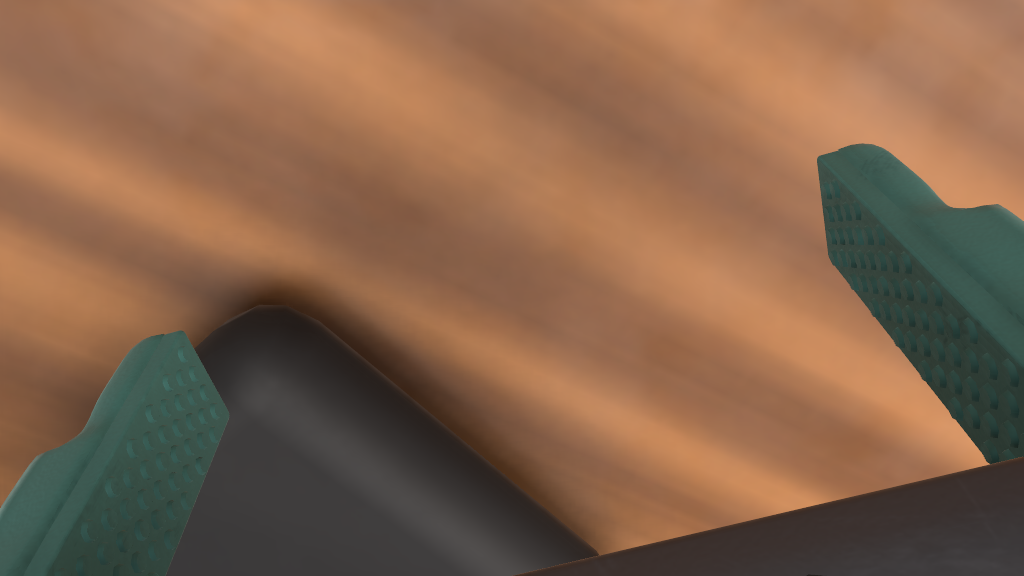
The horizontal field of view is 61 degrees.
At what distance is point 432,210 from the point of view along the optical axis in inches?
8.15

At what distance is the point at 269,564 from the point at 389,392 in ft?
0.168

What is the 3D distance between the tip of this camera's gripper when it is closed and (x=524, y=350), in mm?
76

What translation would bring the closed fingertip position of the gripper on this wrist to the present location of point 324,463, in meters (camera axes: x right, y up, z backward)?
(-0.041, -0.039, -0.046)

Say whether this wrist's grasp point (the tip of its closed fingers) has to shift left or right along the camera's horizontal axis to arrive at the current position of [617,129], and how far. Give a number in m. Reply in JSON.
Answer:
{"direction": "right", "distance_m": 0.025}

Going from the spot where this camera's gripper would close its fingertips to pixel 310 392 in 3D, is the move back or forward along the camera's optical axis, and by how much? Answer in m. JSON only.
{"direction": "forward", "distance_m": 0.042}

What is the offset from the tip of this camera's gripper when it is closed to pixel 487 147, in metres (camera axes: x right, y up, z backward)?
(-0.004, 0.033, -0.047)

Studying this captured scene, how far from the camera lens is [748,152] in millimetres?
203

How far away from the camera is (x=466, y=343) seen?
225 millimetres

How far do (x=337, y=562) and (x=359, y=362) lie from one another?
49 mm

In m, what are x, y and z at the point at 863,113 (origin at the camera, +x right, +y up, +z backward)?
(0.080, 0.040, -0.200)

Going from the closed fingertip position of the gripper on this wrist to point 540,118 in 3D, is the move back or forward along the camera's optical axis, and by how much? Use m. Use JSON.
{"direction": "forward", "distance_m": 0.045}

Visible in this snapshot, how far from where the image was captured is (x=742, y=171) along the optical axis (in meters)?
0.206

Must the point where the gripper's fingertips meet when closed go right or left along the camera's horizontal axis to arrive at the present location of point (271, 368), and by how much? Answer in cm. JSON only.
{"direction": "left", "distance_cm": 5.1}

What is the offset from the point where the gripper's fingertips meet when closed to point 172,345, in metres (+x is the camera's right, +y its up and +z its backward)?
(-0.056, -0.009, 0.004)

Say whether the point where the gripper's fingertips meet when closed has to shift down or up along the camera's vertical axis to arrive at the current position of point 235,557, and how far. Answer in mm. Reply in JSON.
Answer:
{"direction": "down", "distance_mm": 64}

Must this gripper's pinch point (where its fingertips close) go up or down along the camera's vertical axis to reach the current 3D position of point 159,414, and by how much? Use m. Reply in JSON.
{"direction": "down", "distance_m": 0.019}

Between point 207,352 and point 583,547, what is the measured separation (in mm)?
114

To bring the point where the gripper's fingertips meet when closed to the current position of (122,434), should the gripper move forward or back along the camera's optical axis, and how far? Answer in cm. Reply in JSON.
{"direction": "back", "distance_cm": 2.5}

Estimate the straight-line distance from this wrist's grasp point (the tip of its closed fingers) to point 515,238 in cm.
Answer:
6.0
